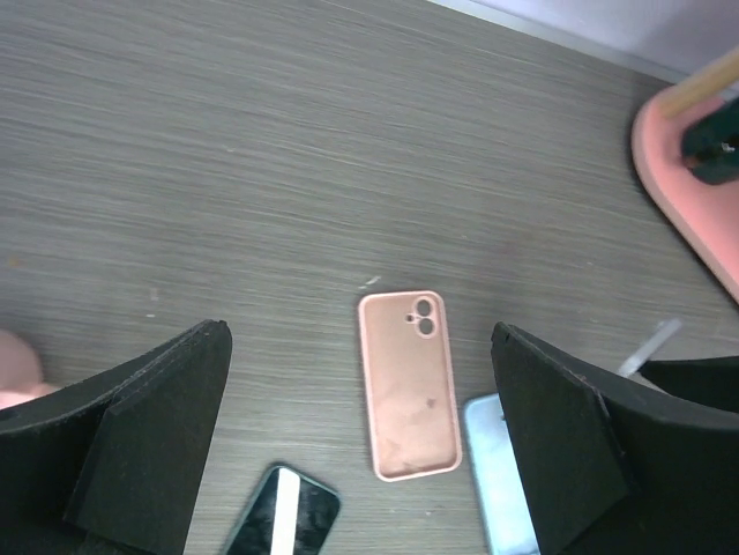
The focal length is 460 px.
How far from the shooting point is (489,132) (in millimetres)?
493

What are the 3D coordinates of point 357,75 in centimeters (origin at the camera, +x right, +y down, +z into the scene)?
(-1.4, -20.9, 46.2)

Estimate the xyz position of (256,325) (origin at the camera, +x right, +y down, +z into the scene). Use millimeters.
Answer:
(-98, 39, 392)

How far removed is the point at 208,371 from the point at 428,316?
0.323 metres

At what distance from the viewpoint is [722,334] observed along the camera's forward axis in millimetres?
534

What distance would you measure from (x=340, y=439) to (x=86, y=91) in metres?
0.372

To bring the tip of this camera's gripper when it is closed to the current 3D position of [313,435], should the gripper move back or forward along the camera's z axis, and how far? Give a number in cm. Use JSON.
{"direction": "forward", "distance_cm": 23.9}

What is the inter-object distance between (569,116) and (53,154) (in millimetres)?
529

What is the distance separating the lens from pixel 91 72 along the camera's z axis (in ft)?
1.280

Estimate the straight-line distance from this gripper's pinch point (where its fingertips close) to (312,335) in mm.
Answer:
260

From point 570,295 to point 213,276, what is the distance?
36.4cm

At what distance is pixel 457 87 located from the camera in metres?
0.493

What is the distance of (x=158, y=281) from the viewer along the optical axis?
37.6 centimetres

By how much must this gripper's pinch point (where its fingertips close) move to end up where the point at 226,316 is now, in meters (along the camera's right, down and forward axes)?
(-0.119, 0.013, 0.237)

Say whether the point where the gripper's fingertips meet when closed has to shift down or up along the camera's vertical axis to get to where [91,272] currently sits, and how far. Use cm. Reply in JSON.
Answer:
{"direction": "up", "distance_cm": 2.4}

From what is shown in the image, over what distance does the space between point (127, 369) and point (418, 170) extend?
1.304ft

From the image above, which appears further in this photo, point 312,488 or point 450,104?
point 450,104

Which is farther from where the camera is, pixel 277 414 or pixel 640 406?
pixel 277 414

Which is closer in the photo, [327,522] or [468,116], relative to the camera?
[327,522]

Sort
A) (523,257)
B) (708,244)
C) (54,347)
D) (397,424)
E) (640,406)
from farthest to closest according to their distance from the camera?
(708,244)
(523,257)
(397,424)
(54,347)
(640,406)

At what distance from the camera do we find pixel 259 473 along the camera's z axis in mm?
371

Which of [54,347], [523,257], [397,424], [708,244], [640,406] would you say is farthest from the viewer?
[708,244]

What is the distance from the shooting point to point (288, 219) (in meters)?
0.416

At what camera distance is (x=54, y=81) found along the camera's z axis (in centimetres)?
38.1

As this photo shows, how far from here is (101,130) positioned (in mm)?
384

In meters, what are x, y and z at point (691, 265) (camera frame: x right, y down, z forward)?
(0.386, -0.018, 0.540)
